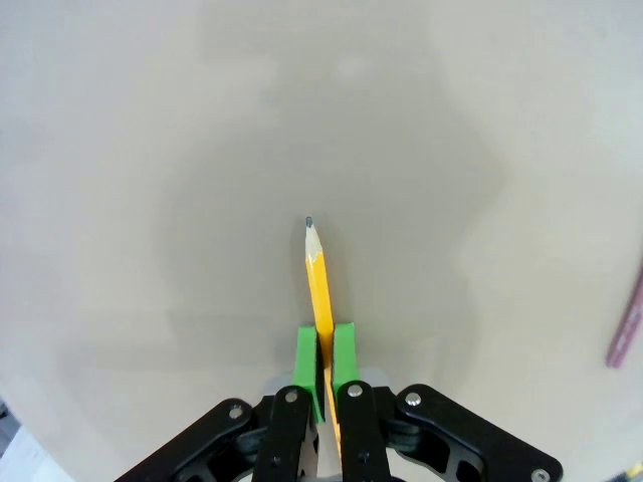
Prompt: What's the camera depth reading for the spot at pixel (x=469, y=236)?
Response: 0.141 m

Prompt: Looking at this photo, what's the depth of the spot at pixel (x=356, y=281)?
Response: 0.150 m

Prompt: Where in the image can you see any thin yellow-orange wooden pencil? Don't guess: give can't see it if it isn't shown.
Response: (x=316, y=276)

